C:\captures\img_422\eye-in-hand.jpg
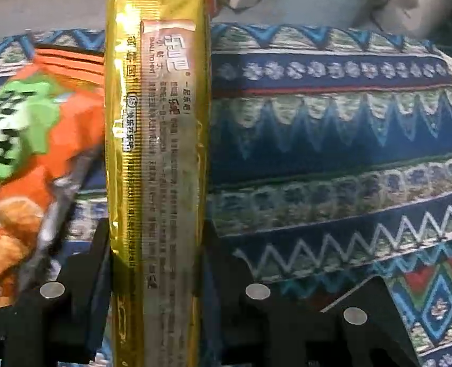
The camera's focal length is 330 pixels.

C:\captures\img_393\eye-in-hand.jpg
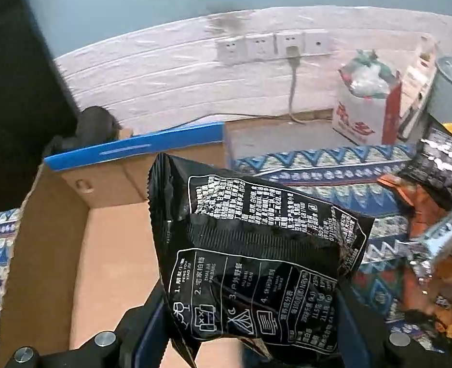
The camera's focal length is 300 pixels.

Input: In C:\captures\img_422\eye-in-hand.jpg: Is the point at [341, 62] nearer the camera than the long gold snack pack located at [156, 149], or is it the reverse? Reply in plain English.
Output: Between the point at [341, 62] and the long gold snack pack located at [156, 149], the one more in the foreground is the long gold snack pack located at [156, 149].
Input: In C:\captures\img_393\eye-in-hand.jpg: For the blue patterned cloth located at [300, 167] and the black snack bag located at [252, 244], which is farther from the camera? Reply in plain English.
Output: Given the blue patterned cloth located at [300, 167] and the black snack bag located at [252, 244], the farther one from the lens is the blue patterned cloth.
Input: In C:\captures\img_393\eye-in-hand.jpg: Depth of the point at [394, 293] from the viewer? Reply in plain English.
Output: The point at [394, 293] is at a depth of 26.8 centimeters.
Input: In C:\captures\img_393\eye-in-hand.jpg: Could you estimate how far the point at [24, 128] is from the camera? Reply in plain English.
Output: From where the picture was taken, the point at [24, 128] is about 64.6 centimeters away.
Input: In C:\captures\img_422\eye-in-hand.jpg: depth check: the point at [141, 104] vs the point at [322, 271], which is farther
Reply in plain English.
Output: Of the point at [141, 104] and the point at [322, 271], the one sitting further away is the point at [322, 271].
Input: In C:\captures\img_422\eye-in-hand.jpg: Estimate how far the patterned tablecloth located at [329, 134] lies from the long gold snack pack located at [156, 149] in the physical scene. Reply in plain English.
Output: Taking depth into account, the long gold snack pack located at [156, 149] and the patterned tablecloth located at [329, 134] are 13.3 centimeters apart.
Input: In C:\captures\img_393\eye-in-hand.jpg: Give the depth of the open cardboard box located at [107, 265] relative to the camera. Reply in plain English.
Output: The camera sees the open cardboard box located at [107, 265] at a depth of 34.0 centimeters.
